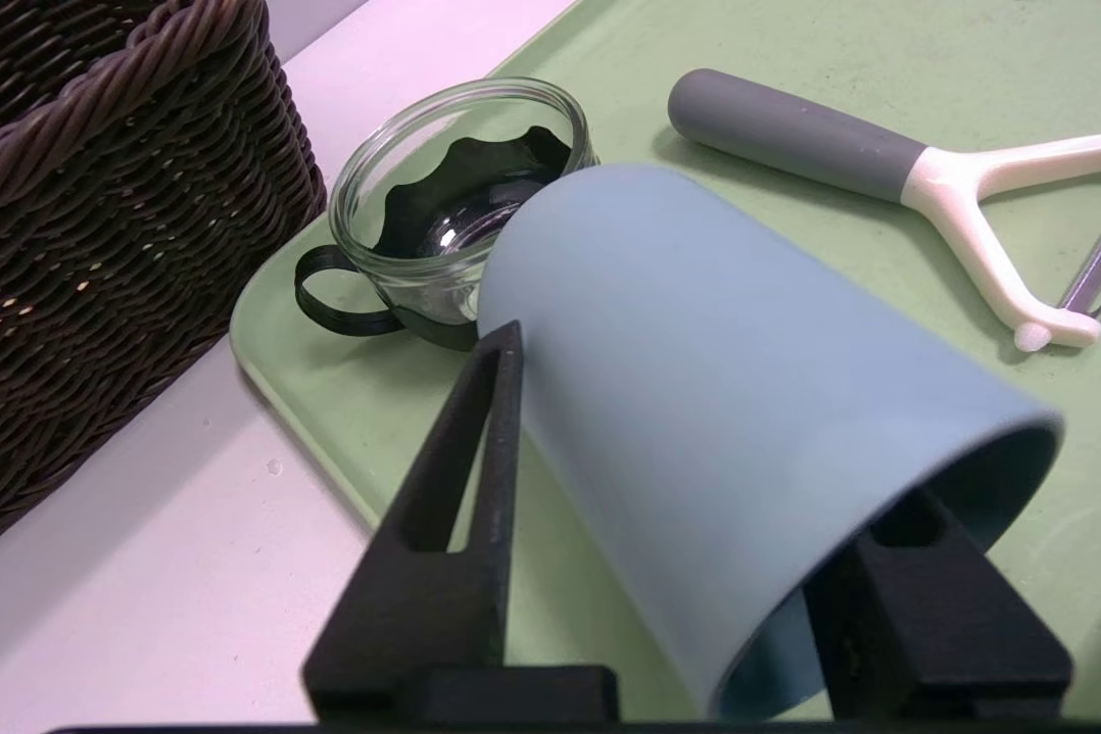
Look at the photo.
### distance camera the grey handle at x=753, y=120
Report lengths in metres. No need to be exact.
0.20 m.

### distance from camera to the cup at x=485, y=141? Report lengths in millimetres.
207 mm.

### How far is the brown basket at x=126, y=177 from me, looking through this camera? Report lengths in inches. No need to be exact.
7 in.

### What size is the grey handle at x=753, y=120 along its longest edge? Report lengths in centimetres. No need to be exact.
8 cm.

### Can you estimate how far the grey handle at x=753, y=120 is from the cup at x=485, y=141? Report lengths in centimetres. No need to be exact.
8 cm.

